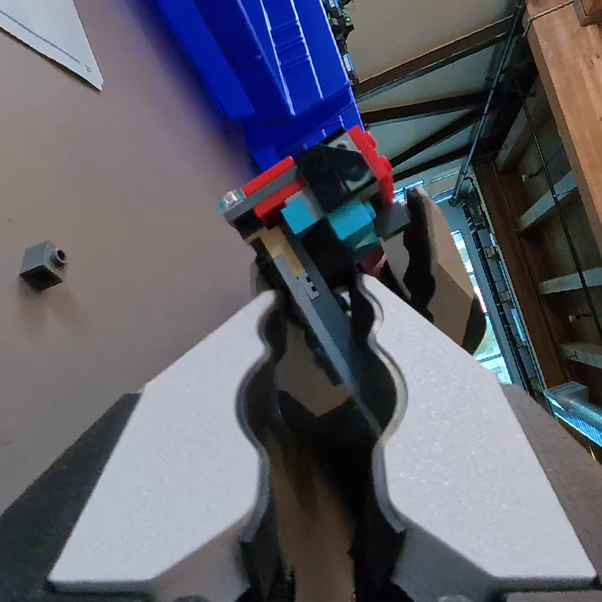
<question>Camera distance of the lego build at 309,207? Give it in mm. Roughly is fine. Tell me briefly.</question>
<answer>About 138 mm.</answer>
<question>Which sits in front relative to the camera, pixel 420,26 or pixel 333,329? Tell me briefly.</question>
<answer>Pixel 333,329 is nearer the lens.</answer>
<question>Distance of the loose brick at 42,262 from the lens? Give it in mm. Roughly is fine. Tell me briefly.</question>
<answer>142 mm or so.</answer>
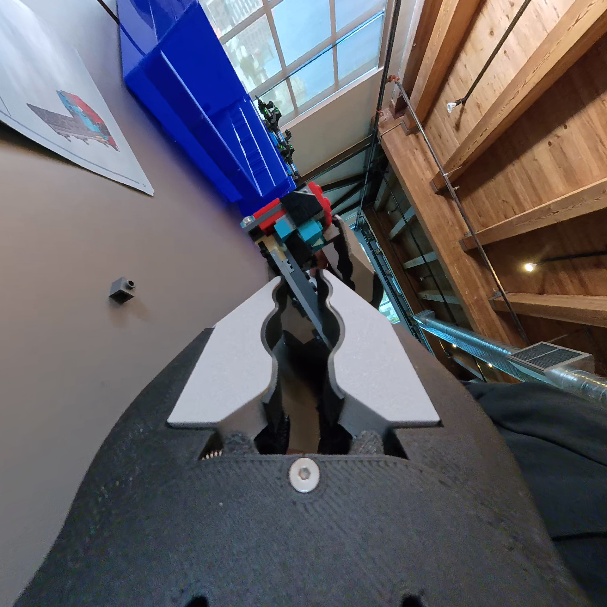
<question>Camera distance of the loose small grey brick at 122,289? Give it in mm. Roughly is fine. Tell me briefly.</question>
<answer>About 132 mm.</answer>
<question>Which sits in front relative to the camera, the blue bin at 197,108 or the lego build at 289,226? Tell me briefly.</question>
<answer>The lego build is nearer the lens.</answer>
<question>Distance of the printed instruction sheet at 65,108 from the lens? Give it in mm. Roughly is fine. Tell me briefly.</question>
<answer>165 mm or so.</answer>
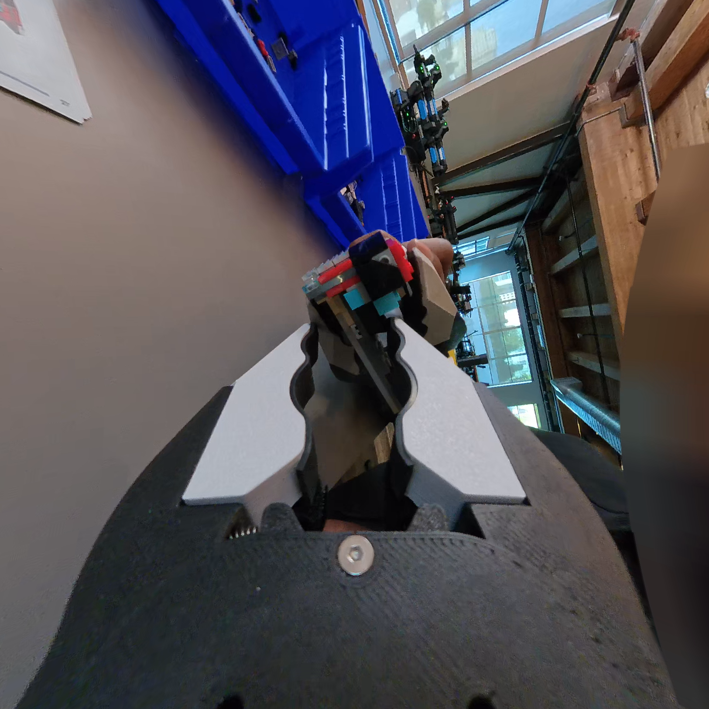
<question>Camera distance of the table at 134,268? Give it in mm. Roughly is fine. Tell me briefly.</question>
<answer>About 174 mm.</answer>
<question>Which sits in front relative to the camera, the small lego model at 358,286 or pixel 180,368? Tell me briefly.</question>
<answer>The small lego model at 358,286 is nearer the lens.</answer>
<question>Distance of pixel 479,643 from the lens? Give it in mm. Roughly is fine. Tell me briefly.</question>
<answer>41 mm or so.</answer>
